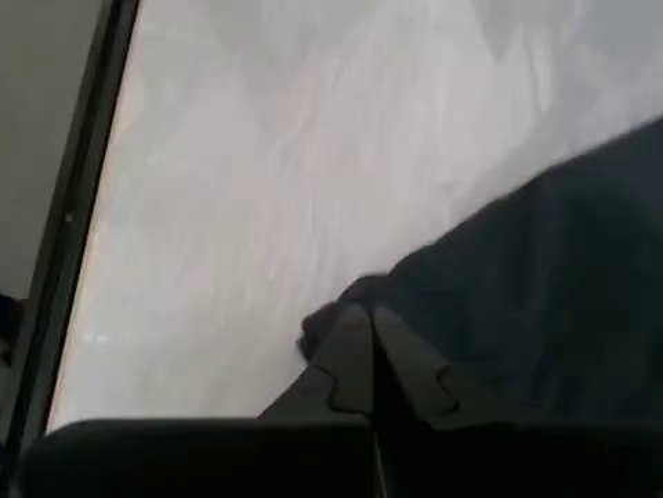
How far does the point at column 485, row 67 lie from the point of view of this shot? Reply in plain English.

The point at column 485, row 67 appears at a camera distance of 199 millimeters.

Roughly how far is the point at column 485, row 67 from the point at column 656, row 298 in the actual scene? Reply in plain English.

The point at column 485, row 67 and the point at column 656, row 298 are 115 millimeters apart.

Compute the depth of the point at column 562, row 372 in camera coordinates. Reply in plain English.

By my estimate, the point at column 562, row 372 is 154 millimeters from the camera.

The point at column 343, row 306 closer than 110 millimeters to the lens?

no

Is the point at column 656, row 298 out past 100 millimeters from the camera?

yes

